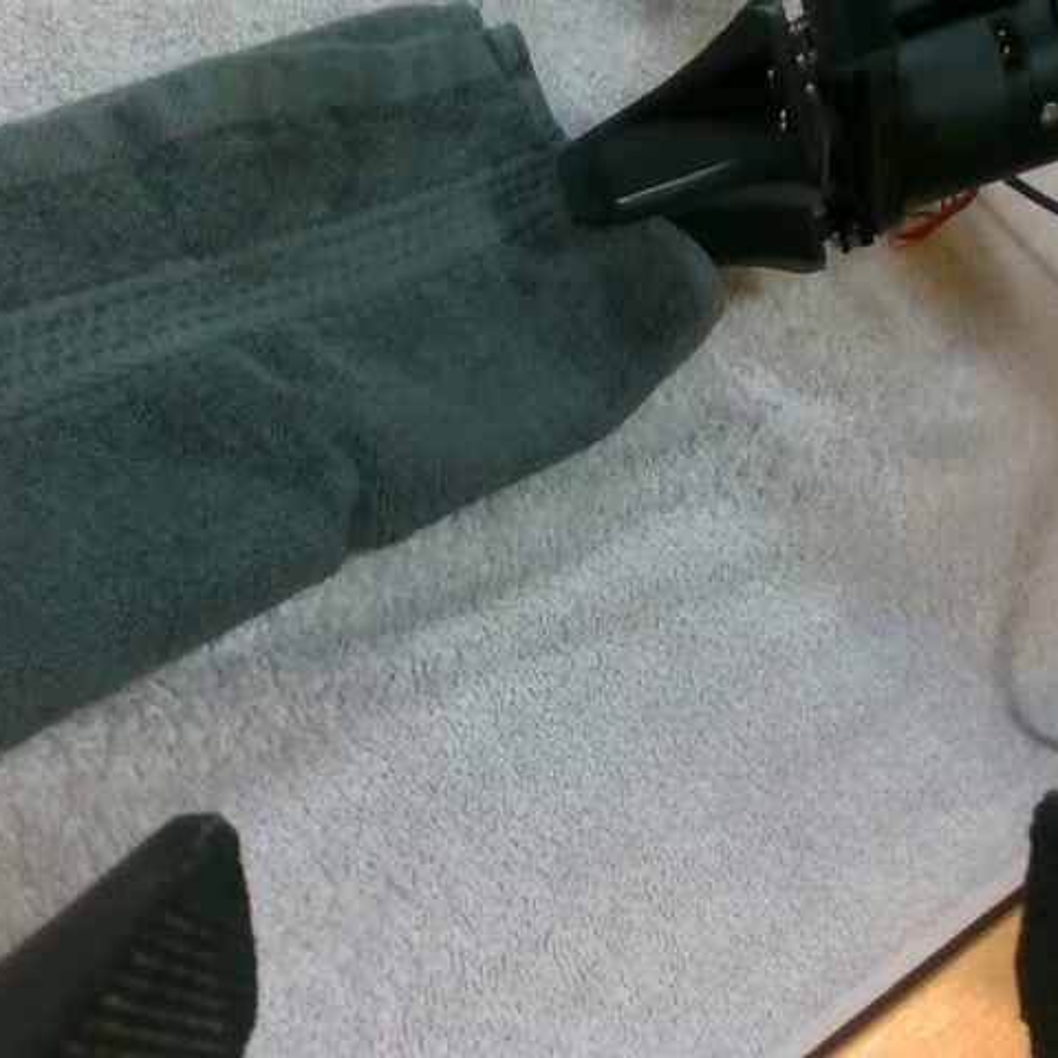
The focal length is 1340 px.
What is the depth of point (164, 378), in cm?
33.5
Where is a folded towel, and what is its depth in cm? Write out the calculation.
Location: (179, 417)
Endpoints: (53, 110), (302, 586)
Apparent span = √((302 − 53)² + (586 − 110)²) = 537 px
True span ≈ 13.7 cm
Depth = focal length × true span / apparent span = 1340 × 13.7 / 537 = 34.2 cm
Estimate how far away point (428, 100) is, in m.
0.413
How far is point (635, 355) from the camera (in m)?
0.409
